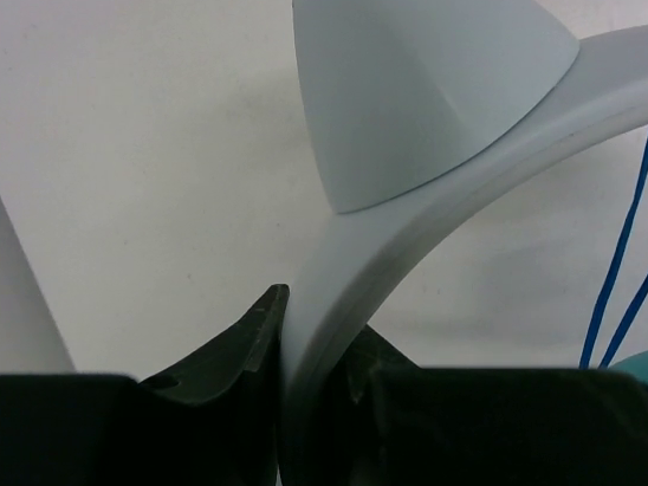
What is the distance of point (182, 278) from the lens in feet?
1.280

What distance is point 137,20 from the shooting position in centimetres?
33.7

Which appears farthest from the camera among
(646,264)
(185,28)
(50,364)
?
(50,364)

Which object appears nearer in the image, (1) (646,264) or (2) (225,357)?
(2) (225,357)

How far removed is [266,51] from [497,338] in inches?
9.99

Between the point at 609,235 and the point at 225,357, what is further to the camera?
the point at 609,235

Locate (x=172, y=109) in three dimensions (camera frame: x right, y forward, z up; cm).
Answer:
(-11.5, 34.8, 10.1)

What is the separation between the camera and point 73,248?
1.375 feet

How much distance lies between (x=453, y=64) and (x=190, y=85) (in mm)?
301

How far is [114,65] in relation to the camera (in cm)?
35.3

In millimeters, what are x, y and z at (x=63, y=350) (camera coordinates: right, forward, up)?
(-321, 565, -132)

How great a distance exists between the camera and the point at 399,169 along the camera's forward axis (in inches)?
3.19

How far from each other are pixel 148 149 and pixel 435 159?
334 millimetres

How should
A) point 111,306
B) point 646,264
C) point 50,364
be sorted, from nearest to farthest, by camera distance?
point 646,264
point 111,306
point 50,364

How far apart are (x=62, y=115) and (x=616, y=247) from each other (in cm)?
42.4

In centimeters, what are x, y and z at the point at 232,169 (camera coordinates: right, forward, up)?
(-6.9, 34.7, 5.5)

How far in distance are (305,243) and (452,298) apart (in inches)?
4.43

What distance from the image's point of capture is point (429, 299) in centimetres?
32.7

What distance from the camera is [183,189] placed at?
36.5cm

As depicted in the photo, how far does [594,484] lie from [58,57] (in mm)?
440

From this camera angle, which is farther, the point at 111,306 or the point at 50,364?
the point at 50,364

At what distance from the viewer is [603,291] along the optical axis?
29.0 cm

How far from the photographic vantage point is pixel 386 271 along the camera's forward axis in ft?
0.261
